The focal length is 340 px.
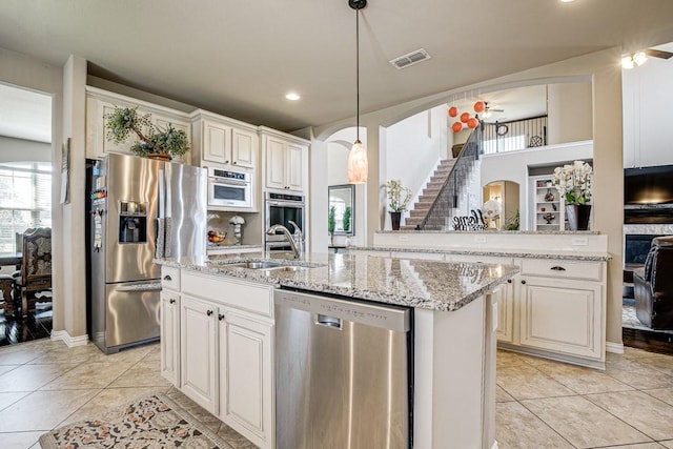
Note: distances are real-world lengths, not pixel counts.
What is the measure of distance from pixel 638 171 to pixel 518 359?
552 cm

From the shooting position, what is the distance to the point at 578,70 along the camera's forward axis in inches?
123

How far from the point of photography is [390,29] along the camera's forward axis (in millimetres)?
2693

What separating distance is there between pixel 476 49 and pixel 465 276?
237 centimetres

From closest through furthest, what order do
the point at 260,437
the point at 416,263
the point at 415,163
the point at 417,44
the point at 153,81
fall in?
the point at 260,437 < the point at 416,263 < the point at 417,44 < the point at 153,81 < the point at 415,163

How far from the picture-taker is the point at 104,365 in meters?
2.78

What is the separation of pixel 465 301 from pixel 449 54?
2.72 m

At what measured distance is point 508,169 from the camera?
330 inches

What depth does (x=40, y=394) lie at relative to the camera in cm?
229

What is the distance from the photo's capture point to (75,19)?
254 cm

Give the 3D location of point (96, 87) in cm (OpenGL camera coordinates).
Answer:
(-241, 137, -340)

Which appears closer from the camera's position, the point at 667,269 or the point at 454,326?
the point at 454,326

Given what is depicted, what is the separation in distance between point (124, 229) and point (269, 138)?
2.27 metres

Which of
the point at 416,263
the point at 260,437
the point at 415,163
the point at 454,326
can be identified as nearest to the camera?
the point at 454,326

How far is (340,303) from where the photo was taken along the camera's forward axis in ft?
4.13

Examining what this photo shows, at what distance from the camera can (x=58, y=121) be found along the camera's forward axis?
11.0 feet

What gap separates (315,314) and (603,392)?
226cm

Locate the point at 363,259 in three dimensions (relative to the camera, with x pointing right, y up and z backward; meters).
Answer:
(0.18, -0.23, -2.27)

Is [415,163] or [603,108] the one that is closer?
[603,108]

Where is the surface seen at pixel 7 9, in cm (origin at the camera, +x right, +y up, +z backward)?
(-237, 155, -245)

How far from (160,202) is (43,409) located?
5.94 ft

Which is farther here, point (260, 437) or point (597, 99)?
point (597, 99)

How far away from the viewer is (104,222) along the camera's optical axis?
3.00 meters
